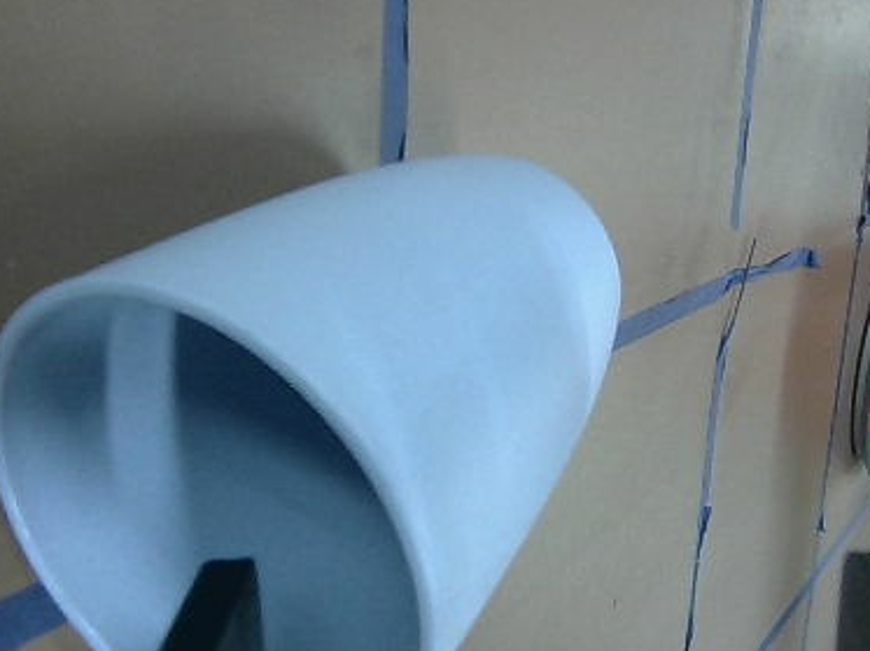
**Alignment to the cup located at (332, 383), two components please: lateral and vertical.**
left: 29 millimetres / up: 35 millimetres

